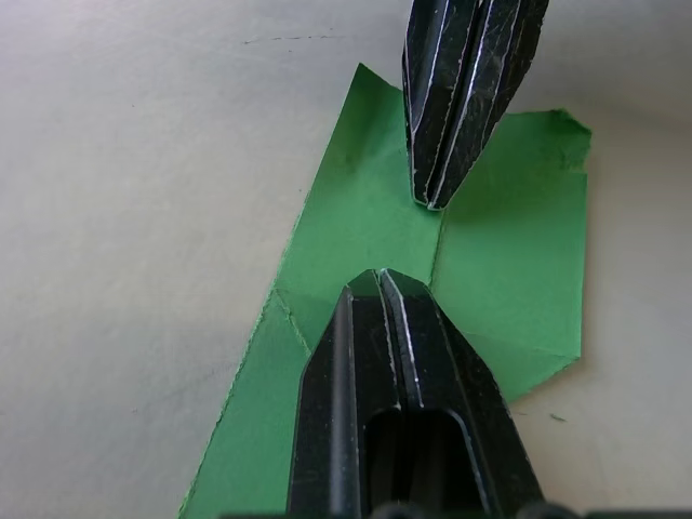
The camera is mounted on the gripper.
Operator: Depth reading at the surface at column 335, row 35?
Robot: The depth at the surface at column 335, row 35 is 15.4 cm.
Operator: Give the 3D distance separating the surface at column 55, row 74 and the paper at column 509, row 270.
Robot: The vector from the surface at column 55, row 74 to the paper at column 509, row 270 has a length of 16.4 cm.
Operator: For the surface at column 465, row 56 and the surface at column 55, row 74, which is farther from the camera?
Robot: When the surface at column 465, row 56 and the surface at column 55, row 74 are compared by camera distance, the farther is the surface at column 55, row 74.
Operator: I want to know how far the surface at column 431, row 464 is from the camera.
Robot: The z-distance from the camera to the surface at column 431, row 464 is 6.0 cm.
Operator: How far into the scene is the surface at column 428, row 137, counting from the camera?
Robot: The z-distance from the camera to the surface at column 428, row 137 is 10.6 cm.
